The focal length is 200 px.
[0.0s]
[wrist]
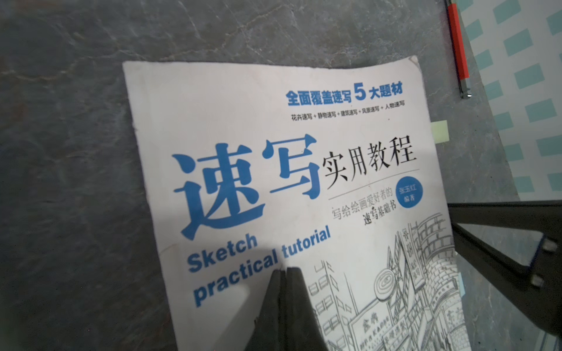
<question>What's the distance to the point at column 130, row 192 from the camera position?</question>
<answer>Approx. 87 mm</answer>
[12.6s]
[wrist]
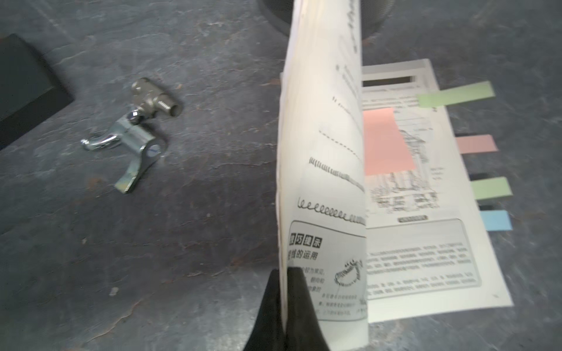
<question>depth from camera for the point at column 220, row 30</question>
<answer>Approx. 277 mm</answer>
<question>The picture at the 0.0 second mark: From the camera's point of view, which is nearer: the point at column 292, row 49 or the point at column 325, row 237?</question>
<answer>The point at column 325, row 237</answer>
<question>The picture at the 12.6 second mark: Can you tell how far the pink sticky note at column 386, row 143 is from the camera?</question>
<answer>Approx. 226 mm</answer>
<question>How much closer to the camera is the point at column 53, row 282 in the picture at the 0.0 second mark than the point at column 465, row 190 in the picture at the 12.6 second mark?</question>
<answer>141 mm</answer>
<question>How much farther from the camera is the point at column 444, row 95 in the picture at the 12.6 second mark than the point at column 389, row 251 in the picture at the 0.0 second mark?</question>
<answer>106 mm</answer>
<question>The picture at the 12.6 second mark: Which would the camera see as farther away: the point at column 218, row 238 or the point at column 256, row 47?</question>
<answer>The point at column 256, row 47</answer>
